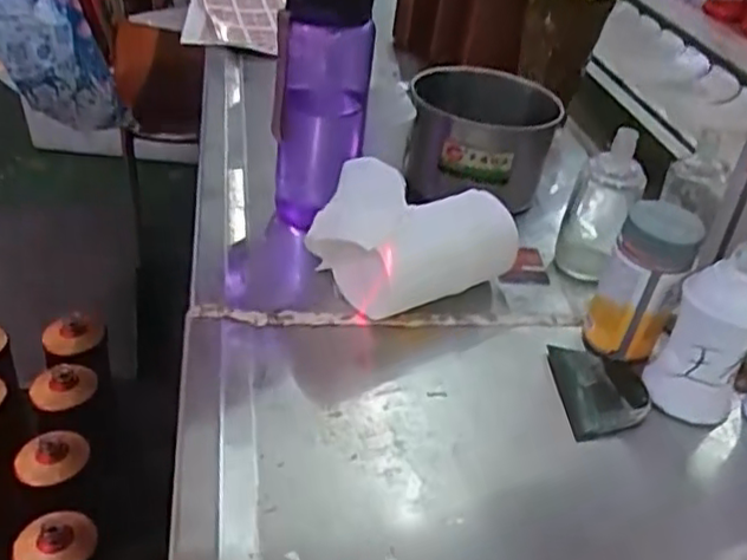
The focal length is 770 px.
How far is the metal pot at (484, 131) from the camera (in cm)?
72.9
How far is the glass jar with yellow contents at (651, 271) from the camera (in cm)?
54.0
